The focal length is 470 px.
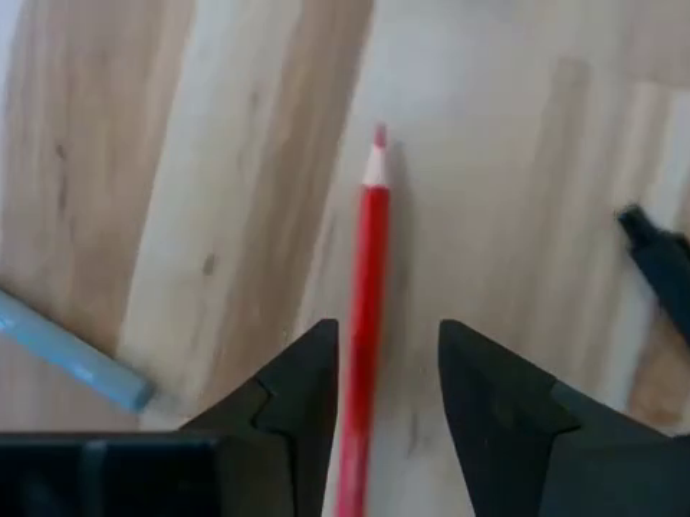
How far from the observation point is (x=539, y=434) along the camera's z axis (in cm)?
6.0

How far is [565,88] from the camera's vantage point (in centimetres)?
11.4

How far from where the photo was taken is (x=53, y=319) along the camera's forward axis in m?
0.121

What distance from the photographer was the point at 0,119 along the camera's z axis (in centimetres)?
11.9

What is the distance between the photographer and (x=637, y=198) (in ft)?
0.375

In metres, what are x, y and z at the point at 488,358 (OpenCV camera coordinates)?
(0.025, 0.018, 0.082)

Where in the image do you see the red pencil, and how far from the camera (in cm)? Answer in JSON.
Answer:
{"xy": [373, 273], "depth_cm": 11.2}

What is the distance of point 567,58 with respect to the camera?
0.373ft

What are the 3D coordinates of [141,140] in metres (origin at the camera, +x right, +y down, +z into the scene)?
(-0.051, -0.030, 0.118)

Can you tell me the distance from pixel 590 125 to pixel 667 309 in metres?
0.049

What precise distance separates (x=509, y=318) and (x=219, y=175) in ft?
0.267

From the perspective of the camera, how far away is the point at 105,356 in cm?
12.0

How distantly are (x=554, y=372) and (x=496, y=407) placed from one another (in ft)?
0.177

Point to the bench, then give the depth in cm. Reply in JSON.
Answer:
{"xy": [495, 171], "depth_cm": 11.5}

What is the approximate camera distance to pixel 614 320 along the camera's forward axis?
11.6 cm

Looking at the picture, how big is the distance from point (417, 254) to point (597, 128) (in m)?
0.055
